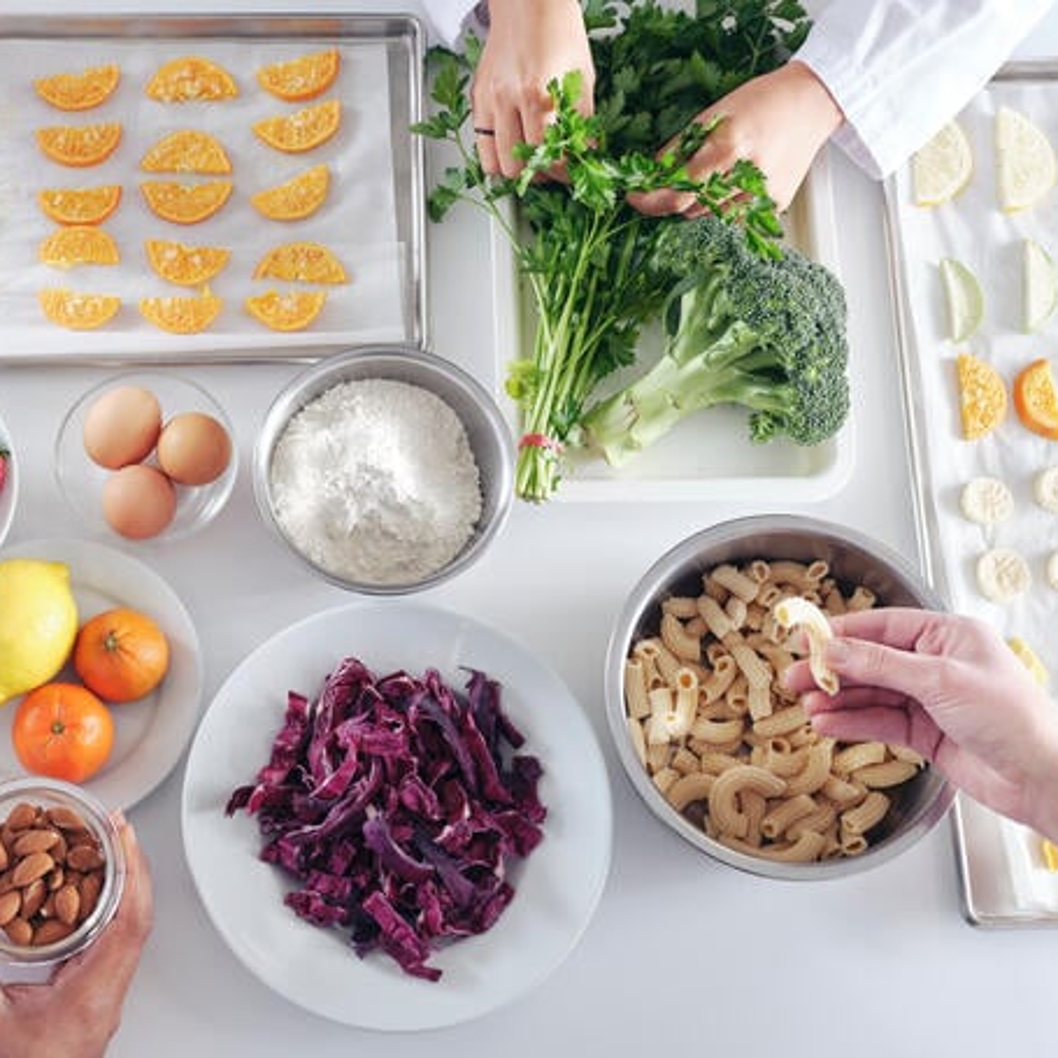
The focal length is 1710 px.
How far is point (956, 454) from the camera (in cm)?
108.5
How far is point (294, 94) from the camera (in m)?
1.148
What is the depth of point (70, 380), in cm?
110.4
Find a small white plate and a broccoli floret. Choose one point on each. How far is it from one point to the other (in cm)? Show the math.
Small white plate: at (266, 887), depth ≈ 98.1 cm
Broccoli floret: at (735, 345), depth ≈ 100.1 cm
Offset across the image ≈ 41.5 cm
Depth offset = 100.1 - 98.1 = 2.0 cm
Total distance = √(offset across the image² + depth offset²) = √(41.5² + 2.0²) = 41.5 cm
